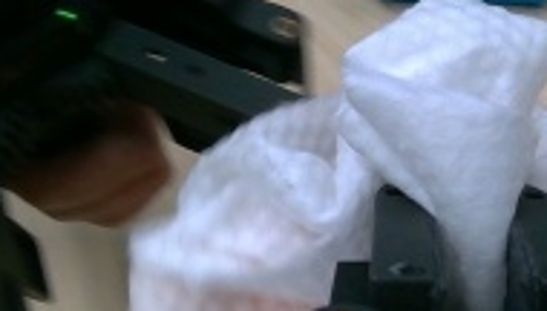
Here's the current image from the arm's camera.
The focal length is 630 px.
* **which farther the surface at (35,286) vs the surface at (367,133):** surface at (35,286)
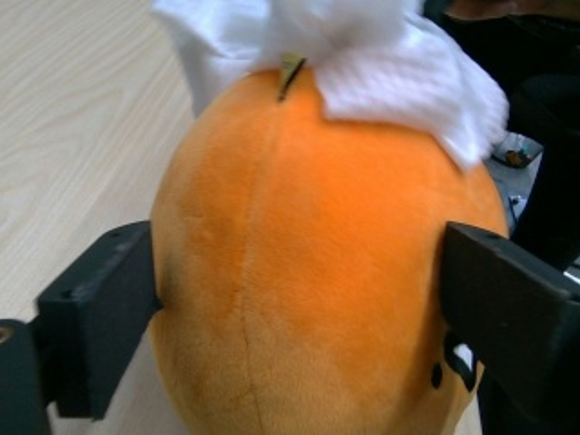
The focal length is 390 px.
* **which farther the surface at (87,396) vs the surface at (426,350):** surface at (426,350)
